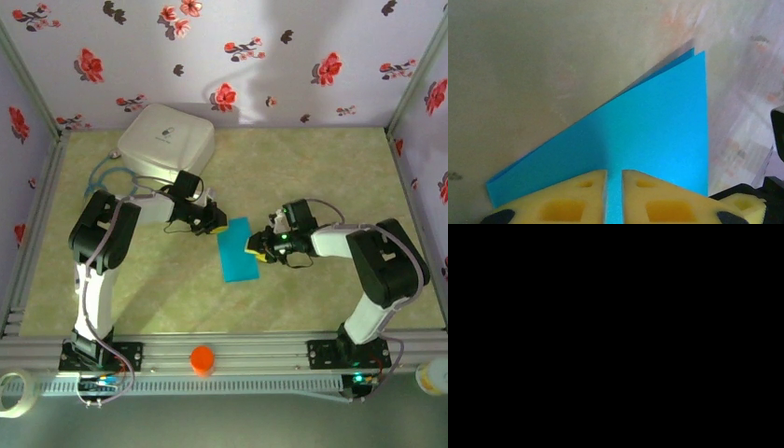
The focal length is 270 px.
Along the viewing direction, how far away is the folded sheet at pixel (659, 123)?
115 millimetres
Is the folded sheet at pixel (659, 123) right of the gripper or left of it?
right
